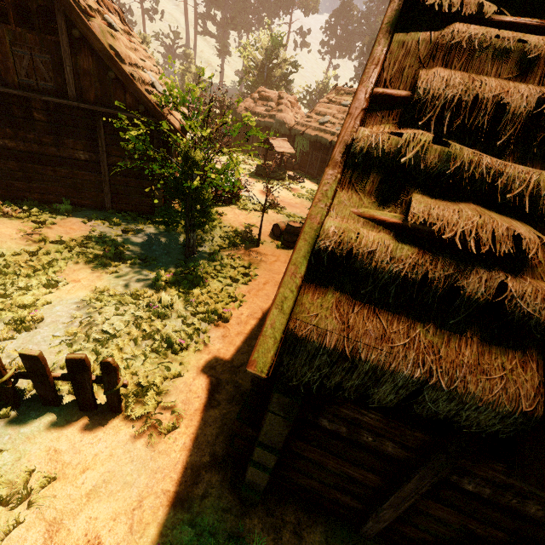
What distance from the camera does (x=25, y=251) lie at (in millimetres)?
7707

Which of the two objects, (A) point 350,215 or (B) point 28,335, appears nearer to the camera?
(A) point 350,215

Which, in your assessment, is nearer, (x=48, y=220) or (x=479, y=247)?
(x=479, y=247)

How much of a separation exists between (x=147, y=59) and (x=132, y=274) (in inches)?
556

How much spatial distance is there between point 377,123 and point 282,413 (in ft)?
10.8

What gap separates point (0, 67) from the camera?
8617mm

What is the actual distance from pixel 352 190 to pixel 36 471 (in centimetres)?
561

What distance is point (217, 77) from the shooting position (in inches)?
2837

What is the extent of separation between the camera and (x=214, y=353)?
6211 millimetres

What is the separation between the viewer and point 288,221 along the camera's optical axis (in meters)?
11.5

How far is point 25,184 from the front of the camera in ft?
33.4

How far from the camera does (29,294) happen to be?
6.71 metres

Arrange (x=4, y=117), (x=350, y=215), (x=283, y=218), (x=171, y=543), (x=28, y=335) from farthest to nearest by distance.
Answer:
(x=283, y=218), (x=4, y=117), (x=28, y=335), (x=171, y=543), (x=350, y=215)

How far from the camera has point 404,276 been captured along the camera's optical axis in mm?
2230

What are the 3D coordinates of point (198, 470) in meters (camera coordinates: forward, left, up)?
(4.26, 1.15, -3.09)

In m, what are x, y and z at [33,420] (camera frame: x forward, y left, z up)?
(4.38, 3.83, -2.37)

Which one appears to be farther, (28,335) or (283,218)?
(283,218)

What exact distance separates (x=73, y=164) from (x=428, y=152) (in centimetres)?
1206

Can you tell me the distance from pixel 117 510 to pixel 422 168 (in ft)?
18.3

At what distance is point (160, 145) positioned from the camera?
10.1 m

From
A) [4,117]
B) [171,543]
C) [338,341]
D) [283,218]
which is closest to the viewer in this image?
[338,341]

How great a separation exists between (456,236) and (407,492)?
306 centimetres

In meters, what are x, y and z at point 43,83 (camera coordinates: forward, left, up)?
(9.04, 7.58, 6.26)
